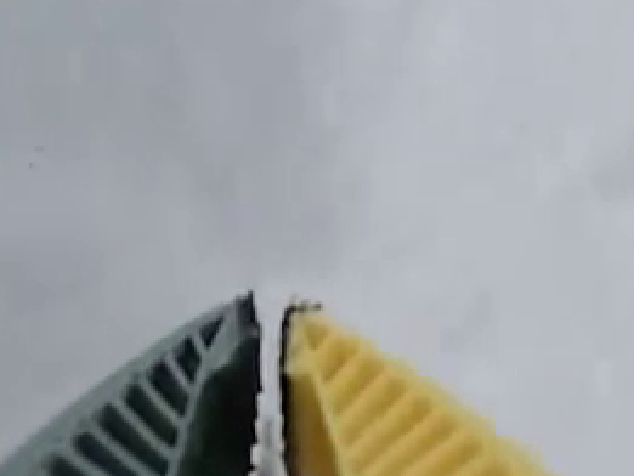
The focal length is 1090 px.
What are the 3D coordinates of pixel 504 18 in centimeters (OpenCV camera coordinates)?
(2.6, -3.0, 14.8)

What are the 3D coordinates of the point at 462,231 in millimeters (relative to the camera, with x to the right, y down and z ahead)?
(20, -1, 150)

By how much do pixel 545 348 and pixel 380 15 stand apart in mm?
51

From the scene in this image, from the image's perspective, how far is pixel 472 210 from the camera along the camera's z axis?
150 mm

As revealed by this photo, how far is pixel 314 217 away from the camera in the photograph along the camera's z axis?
14.9 cm

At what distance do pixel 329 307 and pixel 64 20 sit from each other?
0.052 metres

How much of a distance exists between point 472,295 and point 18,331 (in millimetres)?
61

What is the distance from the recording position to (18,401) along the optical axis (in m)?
0.149

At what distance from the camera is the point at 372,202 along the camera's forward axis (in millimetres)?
149

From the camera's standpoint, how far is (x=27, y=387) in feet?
0.489

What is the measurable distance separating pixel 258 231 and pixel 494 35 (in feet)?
0.138

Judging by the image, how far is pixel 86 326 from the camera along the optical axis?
0.149 m

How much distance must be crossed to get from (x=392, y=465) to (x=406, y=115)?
0.185 ft

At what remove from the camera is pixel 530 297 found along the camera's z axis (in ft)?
0.494

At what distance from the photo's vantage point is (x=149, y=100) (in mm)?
147

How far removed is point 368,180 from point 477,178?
15mm

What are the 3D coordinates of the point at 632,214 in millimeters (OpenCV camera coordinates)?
(44, -3, 150)

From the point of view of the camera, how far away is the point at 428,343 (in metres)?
0.150
